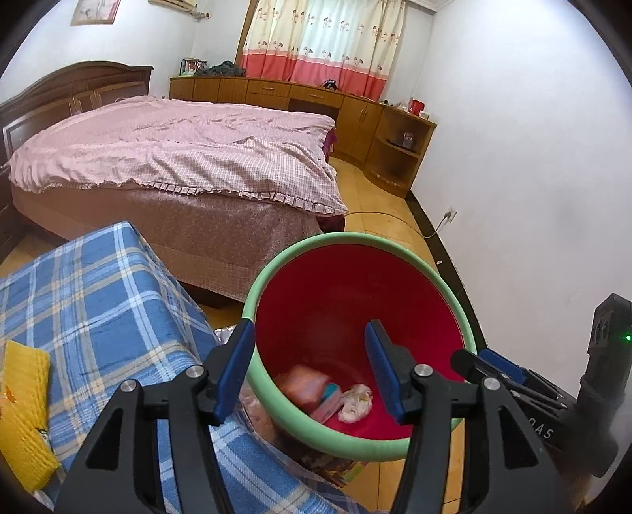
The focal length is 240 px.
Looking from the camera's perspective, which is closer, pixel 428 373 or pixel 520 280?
pixel 428 373

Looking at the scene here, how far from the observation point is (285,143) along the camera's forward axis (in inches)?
29.35

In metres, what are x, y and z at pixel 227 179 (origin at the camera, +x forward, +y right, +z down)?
(0.575, -0.220, -0.213)

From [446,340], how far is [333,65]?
3229mm

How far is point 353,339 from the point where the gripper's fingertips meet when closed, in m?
0.254

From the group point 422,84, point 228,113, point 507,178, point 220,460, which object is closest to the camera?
point 220,460

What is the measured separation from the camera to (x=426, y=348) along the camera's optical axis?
278 millimetres

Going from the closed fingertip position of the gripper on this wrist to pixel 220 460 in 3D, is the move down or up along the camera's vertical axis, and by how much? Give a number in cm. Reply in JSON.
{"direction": "down", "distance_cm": 9.9}

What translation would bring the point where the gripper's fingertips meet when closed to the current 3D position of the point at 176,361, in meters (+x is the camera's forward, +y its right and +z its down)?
(0.031, -0.109, 0.045)

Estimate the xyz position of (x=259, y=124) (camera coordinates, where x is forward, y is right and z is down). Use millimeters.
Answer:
(1084, -276, -706)

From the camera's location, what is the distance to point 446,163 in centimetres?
150.4

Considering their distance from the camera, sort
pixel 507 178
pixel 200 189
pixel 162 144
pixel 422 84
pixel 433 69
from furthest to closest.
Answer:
pixel 422 84 → pixel 433 69 → pixel 507 178 → pixel 162 144 → pixel 200 189

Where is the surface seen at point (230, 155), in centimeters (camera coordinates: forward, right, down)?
(60.7, -23.0, -29.6)

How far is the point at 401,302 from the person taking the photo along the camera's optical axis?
0.313 m

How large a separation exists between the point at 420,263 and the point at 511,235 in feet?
3.098

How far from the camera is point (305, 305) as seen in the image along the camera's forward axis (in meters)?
0.313

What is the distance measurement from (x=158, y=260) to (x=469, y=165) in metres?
1.619

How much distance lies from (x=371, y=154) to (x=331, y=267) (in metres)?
2.378

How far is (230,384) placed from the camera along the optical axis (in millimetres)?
77

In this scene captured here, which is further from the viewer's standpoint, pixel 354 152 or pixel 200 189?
pixel 354 152

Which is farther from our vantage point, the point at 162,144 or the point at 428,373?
the point at 162,144

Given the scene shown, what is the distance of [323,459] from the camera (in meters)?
0.295

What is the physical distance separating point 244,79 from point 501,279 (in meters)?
3.111

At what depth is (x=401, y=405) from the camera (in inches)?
2.56

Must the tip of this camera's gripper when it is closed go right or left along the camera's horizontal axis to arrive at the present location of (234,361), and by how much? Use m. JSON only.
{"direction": "left", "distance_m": 0.030}

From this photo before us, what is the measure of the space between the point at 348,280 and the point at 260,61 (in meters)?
3.180

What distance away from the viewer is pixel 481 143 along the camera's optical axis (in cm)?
107.6
